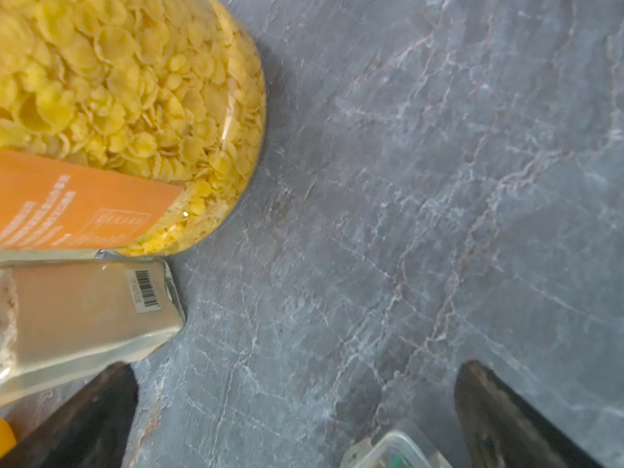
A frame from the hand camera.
Which way to the end case at (390, 464) from the tool tip, left or right? Answer: right
How far must the end effector move forward until its tips are level with the end case at (390, 464)? Answer: 7 millimetres
